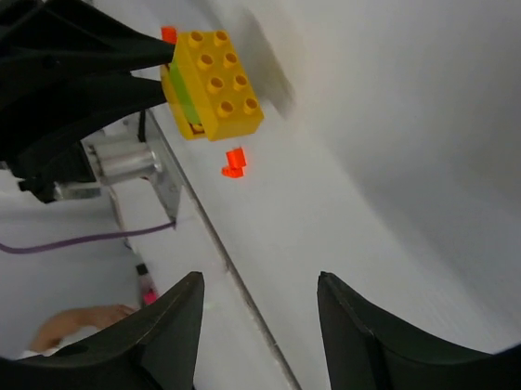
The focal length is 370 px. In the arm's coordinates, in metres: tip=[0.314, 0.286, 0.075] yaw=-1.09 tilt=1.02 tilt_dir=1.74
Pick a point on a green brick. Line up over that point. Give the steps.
Green brick: at (178, 84)
Going straight down, the gripper lands at: (402, 217)
Offset right in the image ≈ -0.140 m
Offset up in the image ≈ 0.047 m
Image right, in the arm's axes = (cos(yaw), sin(yaw)) = (cos(-1.09), sin(-1.09)) = (0.462, -0.887)
Image up, in the arm's axes = (-sin(yaw), cos(yaw)) = (0.887, 0.462)
Move = offset right · image right + offset up · image up = -0.140 · (0.462, -0.887) + 0.047 · (0.887, 0.462) = (-0.023, 0.146) m
Target = tip + move = (0.314, 0.286) + (-0.023, 0.146) = (0.291, 0.432) m
Distance to move = √((-0.023)² + 0.146²) = 0.148 m
Lined up before moving (within 0.02 m)? 0.148 ≥ 0.02, so no
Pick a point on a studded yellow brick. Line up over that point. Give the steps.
Studded yellow brick: at (205, 56)
Going straight down, the gripper lands at: (402, 217)
Offset right in the image ≈ -0.116 m
Offset up in the image ≈ 0.066 m
Image right, in the arm's axes = (cos(yaw), sin(yaw)) = (cos(-1.09), sin(-1.09)) = (0.462, -0.887)
Image up, in the arm's axes = (-sin(yaw), cos(yaw)) = (0.887, 0.462)
Move = offset right · image right + offset up · image up = -0.116 · (0.462, -0.887) + 0.066 · (0.887, 0.462) = (0.005, 0.133) m
Target = tip + move = (0.314, 0.286) + (0.005, 0.133) = (0.319, 0.419) m
Distance to move = √(0.005² + 0.133²) = 0.133 m
Lined up before moving (within 0.02 m)? 0.133 ≥ 0.02, so no
